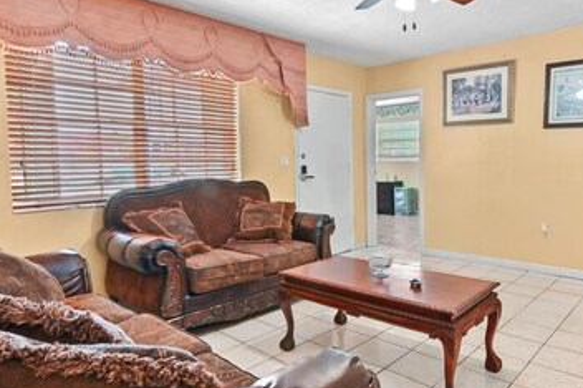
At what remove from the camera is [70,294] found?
91.2 inches

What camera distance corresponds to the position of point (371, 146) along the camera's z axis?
5115 millimetres

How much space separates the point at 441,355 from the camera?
2.35 metres

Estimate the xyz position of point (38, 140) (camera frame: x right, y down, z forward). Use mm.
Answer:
(-1593, -356, 2896)

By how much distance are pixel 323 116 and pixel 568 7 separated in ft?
8.39

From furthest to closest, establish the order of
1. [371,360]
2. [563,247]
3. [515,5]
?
[563,247] > [515,5] > [371,360]

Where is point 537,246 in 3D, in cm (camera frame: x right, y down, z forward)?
(243, 51, 378)

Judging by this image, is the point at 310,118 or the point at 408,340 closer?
the point at 408,340

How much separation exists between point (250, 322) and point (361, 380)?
2.15m

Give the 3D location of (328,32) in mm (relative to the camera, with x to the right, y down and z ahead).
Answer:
(370, -1481, 3715)

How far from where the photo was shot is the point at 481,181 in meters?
4.18

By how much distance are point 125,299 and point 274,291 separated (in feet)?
3.26

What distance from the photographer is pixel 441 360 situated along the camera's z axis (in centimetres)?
229

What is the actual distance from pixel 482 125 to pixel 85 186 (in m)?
3.65

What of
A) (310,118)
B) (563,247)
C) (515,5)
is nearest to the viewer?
(515,5)

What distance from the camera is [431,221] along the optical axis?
4647 millimetres

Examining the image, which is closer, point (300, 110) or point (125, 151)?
point (125, 151)

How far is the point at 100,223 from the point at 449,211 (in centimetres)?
340

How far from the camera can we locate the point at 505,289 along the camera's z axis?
3.39 metres

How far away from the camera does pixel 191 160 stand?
3.66 metres

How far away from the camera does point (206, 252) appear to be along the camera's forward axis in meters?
3.09

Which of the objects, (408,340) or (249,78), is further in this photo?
(249,78)

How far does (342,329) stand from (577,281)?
2.35 m
